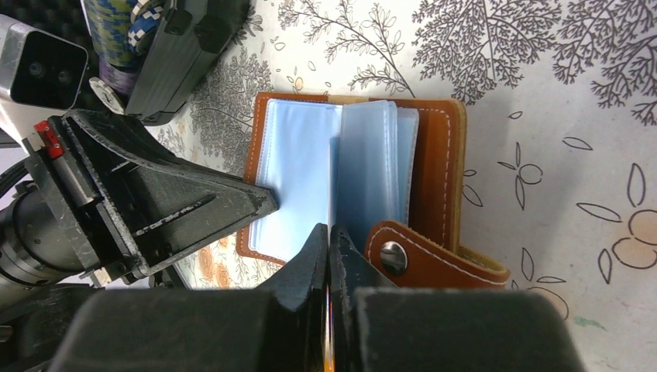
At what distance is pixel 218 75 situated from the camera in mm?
272

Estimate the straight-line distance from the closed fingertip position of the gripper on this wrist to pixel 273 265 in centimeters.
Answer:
9.6

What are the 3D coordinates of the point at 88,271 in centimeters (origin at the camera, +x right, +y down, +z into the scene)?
(-13.3, 4.5, 18.1)

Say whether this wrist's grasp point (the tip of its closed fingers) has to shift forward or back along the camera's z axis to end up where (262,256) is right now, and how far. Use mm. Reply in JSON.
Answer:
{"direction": "forward", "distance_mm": 59}

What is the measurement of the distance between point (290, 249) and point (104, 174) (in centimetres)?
11.1

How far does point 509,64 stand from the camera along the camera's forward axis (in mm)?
107

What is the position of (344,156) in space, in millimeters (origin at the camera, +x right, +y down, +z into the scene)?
(5, -14, 144)

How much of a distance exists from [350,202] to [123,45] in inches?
8.91

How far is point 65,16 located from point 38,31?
9.02 inches

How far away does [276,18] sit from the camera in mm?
204

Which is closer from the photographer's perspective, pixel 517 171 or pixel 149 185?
pixel 517 171

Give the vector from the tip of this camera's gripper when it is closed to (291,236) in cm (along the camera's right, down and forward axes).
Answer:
(-2.2, 0.8, 4.1)

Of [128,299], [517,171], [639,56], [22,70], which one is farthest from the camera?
[22,70]

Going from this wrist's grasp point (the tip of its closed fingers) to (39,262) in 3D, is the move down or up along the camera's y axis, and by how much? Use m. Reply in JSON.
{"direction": "down", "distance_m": 0.025}

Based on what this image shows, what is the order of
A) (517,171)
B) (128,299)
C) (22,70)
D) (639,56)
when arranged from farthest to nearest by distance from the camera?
(22,70), (517,171), (639,56), (128,299)

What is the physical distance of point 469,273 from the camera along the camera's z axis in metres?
0.098

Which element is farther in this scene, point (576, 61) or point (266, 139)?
point (266, 139)

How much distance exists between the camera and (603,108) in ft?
0.297

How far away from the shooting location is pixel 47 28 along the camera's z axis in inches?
13.64

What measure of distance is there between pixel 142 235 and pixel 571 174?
20.2cm

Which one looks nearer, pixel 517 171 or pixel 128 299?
pixel 128 299

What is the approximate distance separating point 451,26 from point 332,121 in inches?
2.65

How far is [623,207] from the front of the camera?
89mm

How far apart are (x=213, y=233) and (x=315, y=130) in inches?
3.38

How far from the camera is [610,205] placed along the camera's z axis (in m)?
0.091

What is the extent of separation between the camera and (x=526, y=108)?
4.12 inches

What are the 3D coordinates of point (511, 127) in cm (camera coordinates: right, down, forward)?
(5.9, -2.0, 10.8)
